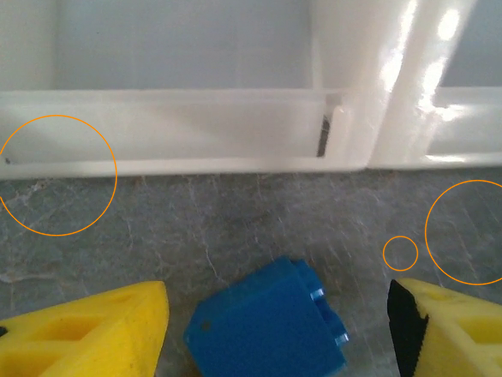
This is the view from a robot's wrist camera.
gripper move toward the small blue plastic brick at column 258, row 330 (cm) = left by 0, down by 1 and back by 0
